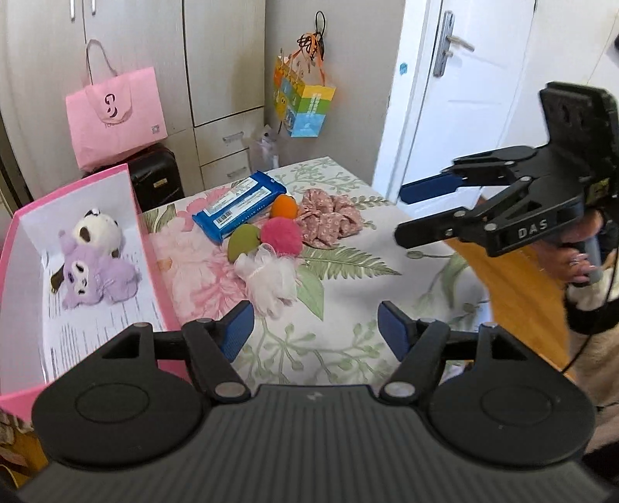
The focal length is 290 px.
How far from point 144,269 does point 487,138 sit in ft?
4.658

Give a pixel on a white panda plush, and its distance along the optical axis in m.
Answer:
[99, 231], 0.299 m

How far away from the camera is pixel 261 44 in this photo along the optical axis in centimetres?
98.0

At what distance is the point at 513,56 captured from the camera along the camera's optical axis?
0.851 m

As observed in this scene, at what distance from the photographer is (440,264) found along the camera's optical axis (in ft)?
1.292

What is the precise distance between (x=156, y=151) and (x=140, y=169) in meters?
0.093

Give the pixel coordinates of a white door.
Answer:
[464, 96]

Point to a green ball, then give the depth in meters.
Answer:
(243, 239), 0.357 meters

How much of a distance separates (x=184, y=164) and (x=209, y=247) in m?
0.862

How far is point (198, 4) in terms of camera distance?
27.48 inches

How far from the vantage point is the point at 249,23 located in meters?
0.880

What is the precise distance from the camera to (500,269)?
1.277 m

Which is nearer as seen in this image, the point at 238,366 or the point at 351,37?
the point at 238,366

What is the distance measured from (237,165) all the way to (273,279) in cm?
110.7

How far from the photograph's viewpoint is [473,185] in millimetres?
217

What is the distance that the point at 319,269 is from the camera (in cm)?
37.4

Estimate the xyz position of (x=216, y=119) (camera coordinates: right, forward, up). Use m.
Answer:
(-0.394, 1.072, 0.489)

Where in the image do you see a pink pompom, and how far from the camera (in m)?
(281, 235), 0.358 m

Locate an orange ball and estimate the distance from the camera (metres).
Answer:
(284, 206), 0.397 metres

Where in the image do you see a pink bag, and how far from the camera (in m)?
(116, 115), 0.676 m

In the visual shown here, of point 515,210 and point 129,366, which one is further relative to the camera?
point 515,210

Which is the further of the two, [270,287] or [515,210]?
[270,287]

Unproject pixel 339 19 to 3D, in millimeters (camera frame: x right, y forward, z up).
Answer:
(81, 686, 664)
